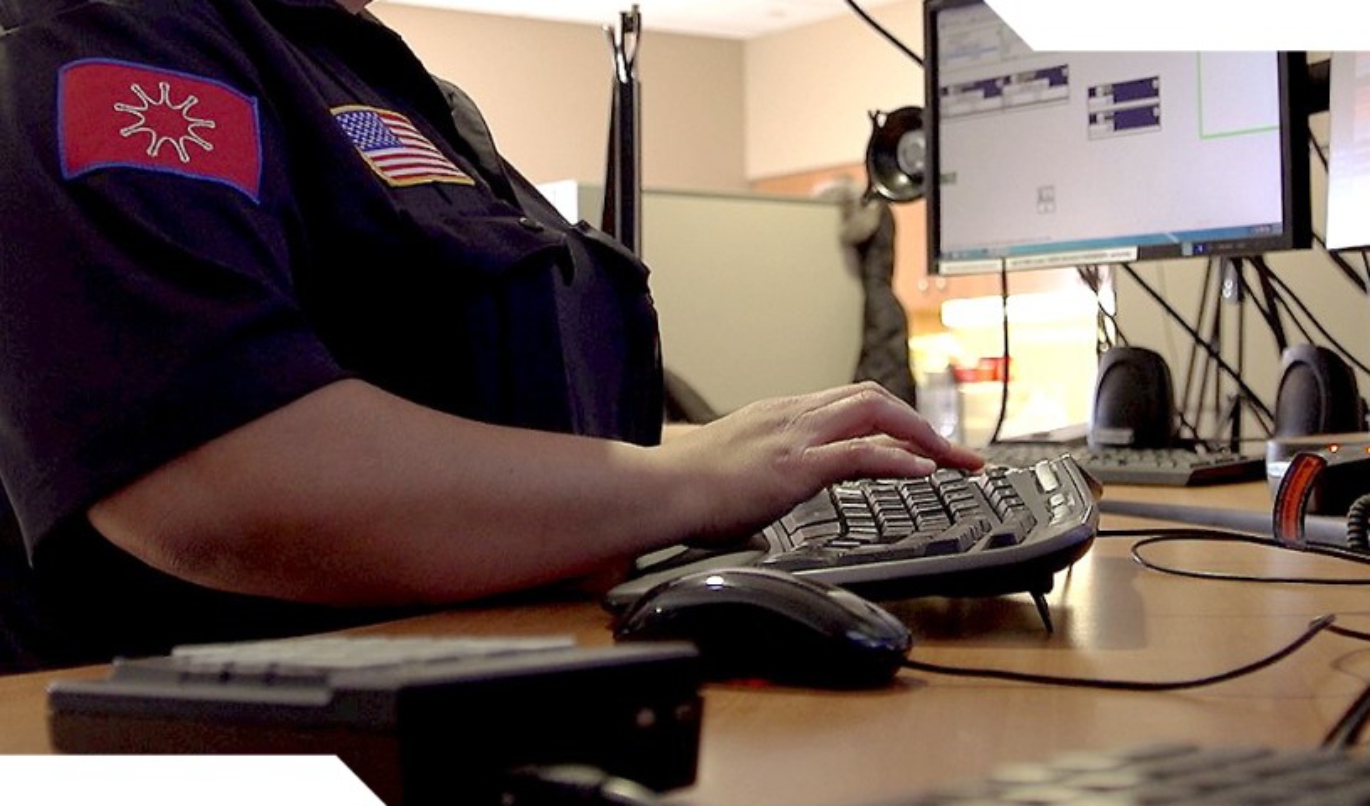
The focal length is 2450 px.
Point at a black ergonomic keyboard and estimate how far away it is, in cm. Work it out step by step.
Position in the image: (919, 534)
Opposite edges: (610, 591), (1097, 514)
Apparent size = √((1097 - 610)² + (591 - 514)²) = 493 px
Actual size ≈ 24.7 cm
Distance = focal length · actual size / apparent size = 2450 · 24.7 / 493 = 122.7 cm
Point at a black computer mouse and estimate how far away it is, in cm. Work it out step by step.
Position in the image: (773, 628)
Opposite edges: (628, 608), (907, 648)
Apparent size = √((907 - 628)² + (648 - 608)²) = 282 px
Actual size ≈ 11.6 cm
Distance = focal length · actual size / apparent size = 2450 · 11.6 / 282 = 100.8 cm
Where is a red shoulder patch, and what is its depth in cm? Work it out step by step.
Position in the image: (156, 123)
Opposite edges: (57, 103), (261, 146)
Apparent size = √((261 - 57)² + (146 - 103)²) = 208 px
Actual size ≈ 10.5 cm
Distance = focal length · actual size / apparent size = 2450 · 10.5 / 208 = 123.7 cm
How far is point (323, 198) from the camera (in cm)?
136.6
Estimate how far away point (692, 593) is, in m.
1.02
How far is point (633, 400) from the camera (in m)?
1.69
